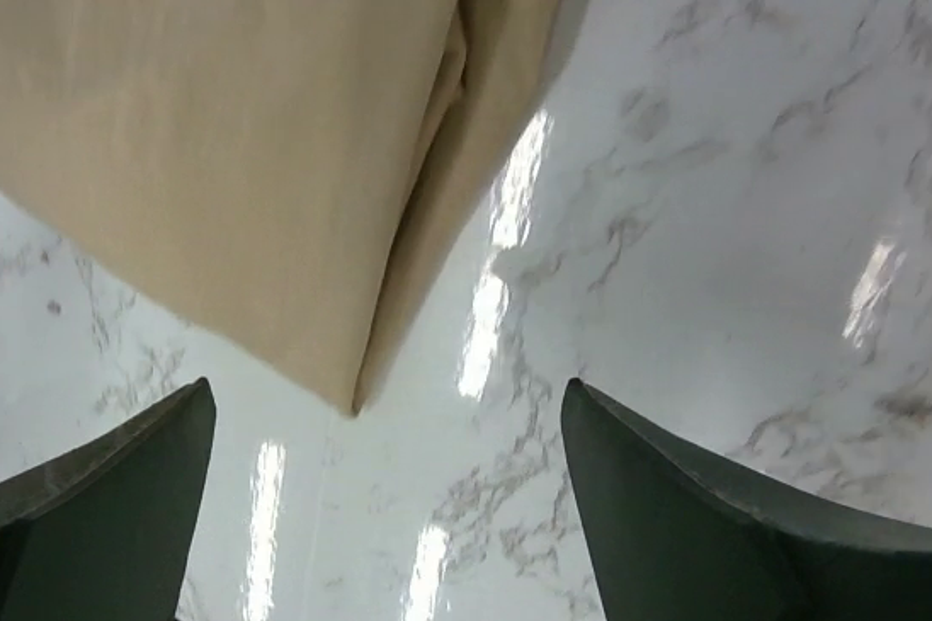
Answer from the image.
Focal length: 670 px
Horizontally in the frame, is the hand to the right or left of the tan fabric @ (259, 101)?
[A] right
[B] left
A

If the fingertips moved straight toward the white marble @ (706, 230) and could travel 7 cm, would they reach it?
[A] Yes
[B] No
B

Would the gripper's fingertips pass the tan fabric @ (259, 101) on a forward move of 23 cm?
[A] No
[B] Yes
B

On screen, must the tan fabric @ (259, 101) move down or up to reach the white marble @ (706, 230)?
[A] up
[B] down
B

